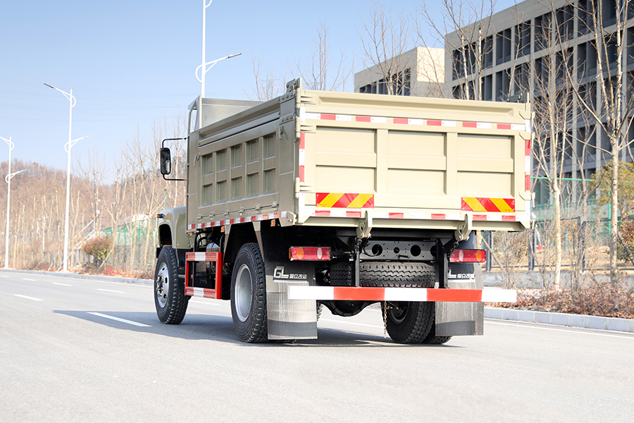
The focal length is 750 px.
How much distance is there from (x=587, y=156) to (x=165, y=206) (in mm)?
28569

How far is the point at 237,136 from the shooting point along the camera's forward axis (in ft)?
33.0

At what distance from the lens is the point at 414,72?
2447 cm

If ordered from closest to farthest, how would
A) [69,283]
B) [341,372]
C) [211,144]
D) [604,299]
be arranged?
[341,372] < [211,144] < [604,299] < [69,283]

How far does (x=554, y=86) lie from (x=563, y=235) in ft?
13.4

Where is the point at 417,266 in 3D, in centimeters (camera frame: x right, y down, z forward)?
(121, 66, 907)

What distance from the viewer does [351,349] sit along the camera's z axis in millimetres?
9203

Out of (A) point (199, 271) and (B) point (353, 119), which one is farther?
(A) point (199, 271)

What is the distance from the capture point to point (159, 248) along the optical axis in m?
13.6

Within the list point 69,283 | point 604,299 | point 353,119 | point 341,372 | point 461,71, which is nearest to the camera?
point 341,372

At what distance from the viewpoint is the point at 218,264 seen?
10.5 meters

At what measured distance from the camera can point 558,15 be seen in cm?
4269

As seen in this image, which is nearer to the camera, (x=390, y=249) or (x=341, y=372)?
(x=341, y=372)

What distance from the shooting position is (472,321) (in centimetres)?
936

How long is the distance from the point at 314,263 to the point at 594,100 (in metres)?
42.7

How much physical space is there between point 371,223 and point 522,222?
1.96 m

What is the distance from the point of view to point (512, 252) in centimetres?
1864

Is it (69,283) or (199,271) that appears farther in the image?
(69,283)

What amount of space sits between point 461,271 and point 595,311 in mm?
5735

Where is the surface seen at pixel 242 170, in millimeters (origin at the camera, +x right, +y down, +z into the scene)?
(-985, -537, 9938)

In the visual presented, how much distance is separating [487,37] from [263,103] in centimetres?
1262

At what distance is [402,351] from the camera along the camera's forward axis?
30.0 ft

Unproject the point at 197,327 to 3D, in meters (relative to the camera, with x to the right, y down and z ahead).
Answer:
(-1.91, 1.86, 12.02)
